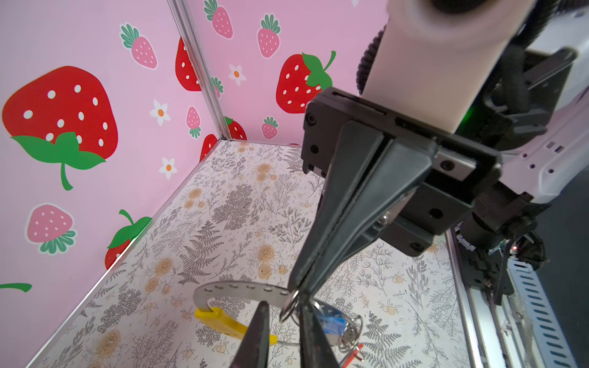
Of the surface at 217,346 and the surface at 275,82, the one in front from the camera's view is the surface at 217,346.
The distance between the lens and the surface at 357,322 is 0.359 metres.
The surface at 275,224 is more remote from the camera than the surface at 392,343 by 0.178 metres.
Along the camera's viewing axis, the surface at 122,151 is 0.505 metres out.
A string stretched from the surface at 357,322 to the surface at 164,343 would measure 0.349 metres.
The scene depth at the surface at 164,343 is 0.374 metres.
The distance of the surface at 275,224 from the surface at 122,151 is about 0.410 metres.
